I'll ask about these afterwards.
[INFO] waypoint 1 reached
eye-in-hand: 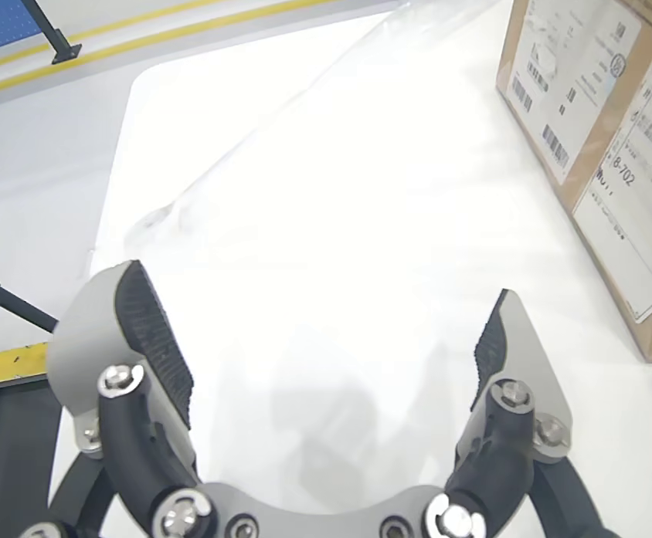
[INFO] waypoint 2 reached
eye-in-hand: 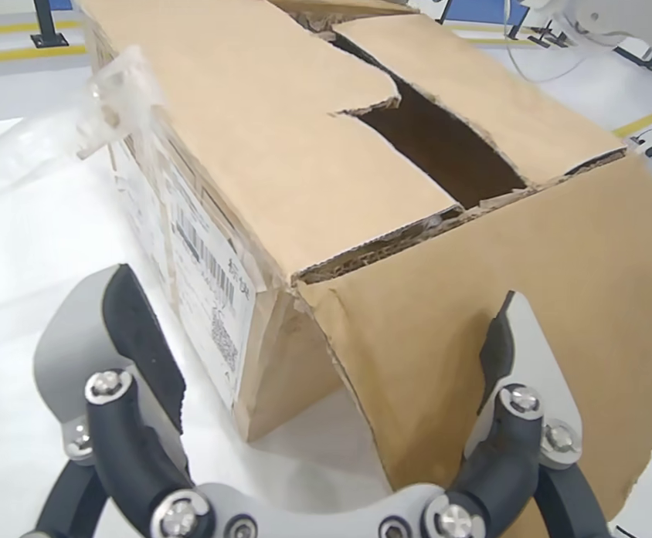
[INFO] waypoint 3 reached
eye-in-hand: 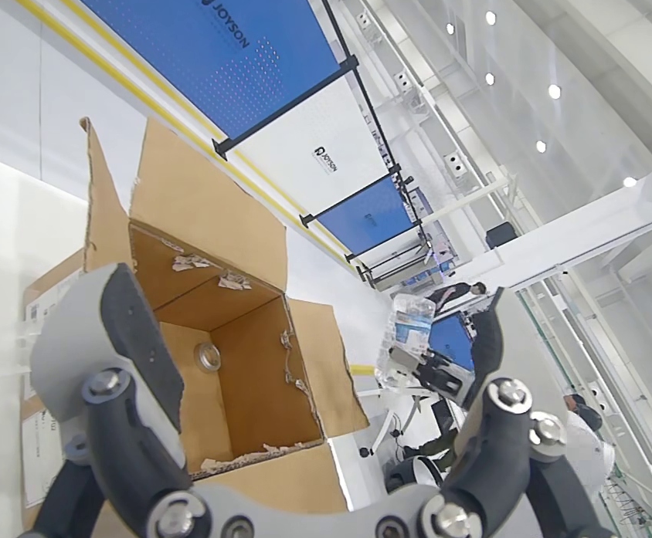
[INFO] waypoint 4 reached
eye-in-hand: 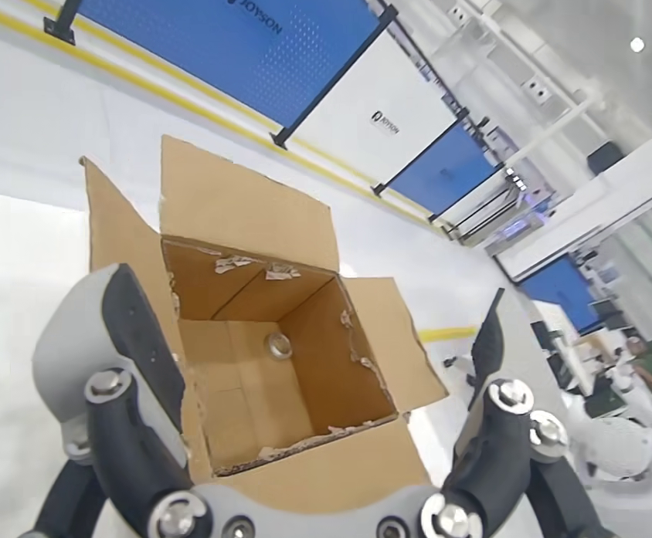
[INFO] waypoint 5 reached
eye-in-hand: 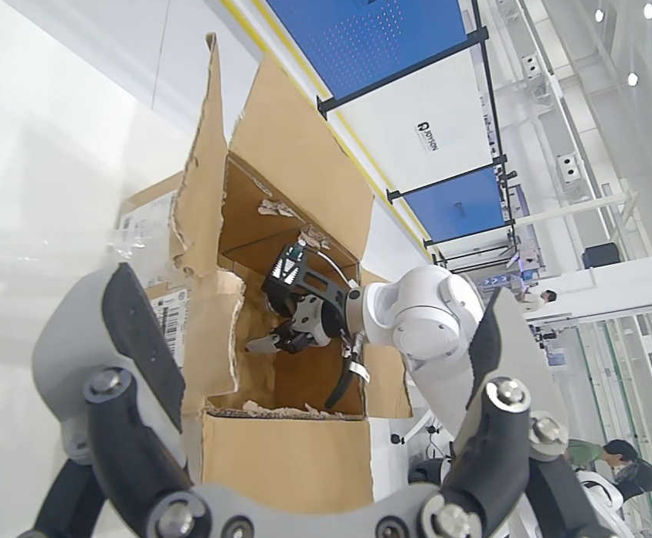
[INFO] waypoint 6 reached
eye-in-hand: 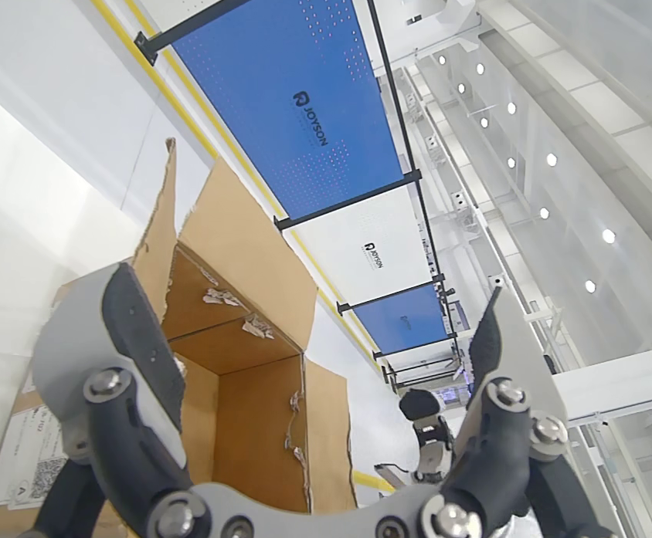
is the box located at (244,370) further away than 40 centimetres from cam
yep
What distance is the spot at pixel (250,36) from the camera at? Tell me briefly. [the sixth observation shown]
About 194.6 centimetres from the camera.
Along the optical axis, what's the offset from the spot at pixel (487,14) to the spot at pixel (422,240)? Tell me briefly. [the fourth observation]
Just about -136.2 centimetres.
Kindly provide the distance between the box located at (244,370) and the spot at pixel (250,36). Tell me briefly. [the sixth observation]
Roughly 197.3 centimetres in a straight line.
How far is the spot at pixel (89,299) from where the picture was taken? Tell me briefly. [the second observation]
Approximately 8.4 centimetres.
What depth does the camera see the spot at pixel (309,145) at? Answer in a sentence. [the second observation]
It's about 15.8 centimetres away.
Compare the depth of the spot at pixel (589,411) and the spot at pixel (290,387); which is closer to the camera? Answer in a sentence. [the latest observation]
That would be the spot at pixel (290,387).
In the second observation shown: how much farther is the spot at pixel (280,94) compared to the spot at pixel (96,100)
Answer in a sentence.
The spot at pixel (280,94) sits 2.9 centimetres further back.
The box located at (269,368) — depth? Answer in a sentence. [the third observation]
The box located at (269,368) sits about 56.7 centimetres away.
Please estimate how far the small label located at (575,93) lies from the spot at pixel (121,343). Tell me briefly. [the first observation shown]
Best guess: 24.9 centimetres.
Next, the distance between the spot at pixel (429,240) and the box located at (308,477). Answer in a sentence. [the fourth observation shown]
They're about 424.3 centimetres apart.
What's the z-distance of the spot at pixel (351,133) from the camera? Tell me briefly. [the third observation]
Depth: 306.4 centimetres.
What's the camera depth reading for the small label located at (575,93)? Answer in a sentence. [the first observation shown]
The small label located at (575,93) sits about 20.3 centimetres away.
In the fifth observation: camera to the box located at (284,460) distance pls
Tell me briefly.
Roughly 31.1 centimetres from the viewpoint.
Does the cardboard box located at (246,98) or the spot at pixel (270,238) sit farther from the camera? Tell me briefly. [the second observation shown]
The cardboard box located at (246,98), I'd say.
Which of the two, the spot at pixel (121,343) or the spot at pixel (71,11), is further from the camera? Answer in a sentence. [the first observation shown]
The spot at pixel (71,11) is further away.
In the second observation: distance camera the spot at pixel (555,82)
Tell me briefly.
About 314.7 centimetres from the camera.
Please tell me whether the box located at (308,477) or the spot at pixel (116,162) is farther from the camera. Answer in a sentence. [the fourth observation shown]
I'd go with the spot at pixel (116,162).
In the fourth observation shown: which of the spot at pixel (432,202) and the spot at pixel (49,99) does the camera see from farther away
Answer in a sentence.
It's the spot at pixel (432,202).
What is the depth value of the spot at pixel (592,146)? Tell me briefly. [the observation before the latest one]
Depth: 539.9 centimetres.
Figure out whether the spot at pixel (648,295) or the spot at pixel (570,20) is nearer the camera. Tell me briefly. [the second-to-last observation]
the spot at pixel (648,295)
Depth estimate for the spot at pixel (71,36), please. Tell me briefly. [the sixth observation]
About 139.8 centimetres from the camera.
